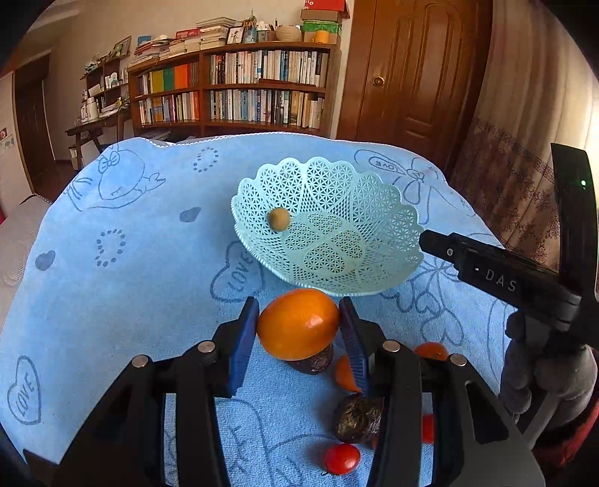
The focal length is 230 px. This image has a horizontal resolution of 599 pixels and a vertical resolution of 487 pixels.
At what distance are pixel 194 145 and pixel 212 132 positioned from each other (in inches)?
46.21

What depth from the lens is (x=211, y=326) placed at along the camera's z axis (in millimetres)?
191

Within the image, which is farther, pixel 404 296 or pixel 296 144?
pixel 296 144

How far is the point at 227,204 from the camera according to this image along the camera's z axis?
1.035 ft

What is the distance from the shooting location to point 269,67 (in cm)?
102.8

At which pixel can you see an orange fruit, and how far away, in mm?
[298,324], 102 mm

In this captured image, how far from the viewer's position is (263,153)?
42.9 cm

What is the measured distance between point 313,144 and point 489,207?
100.4cm

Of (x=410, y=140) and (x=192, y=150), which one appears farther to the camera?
(x=410, y=140)

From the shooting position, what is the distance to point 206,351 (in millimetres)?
69

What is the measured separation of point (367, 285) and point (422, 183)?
0.320 meters

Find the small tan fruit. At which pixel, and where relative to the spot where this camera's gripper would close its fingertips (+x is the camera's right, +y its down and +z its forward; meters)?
(279, 219), offset (-0.021, -0.066, 0.141)

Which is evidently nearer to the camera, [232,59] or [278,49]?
[278,49]

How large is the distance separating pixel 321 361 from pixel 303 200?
21.6cm

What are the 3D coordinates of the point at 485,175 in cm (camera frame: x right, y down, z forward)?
(94.5, -35.6, 82.6)

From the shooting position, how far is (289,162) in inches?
11.76

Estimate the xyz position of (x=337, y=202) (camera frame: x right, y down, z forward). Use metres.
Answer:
(0.057, -0.063, 0.321)

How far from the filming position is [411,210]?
261mm

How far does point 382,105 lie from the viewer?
1.147m

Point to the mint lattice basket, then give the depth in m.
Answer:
(374, 210), 0.301 m
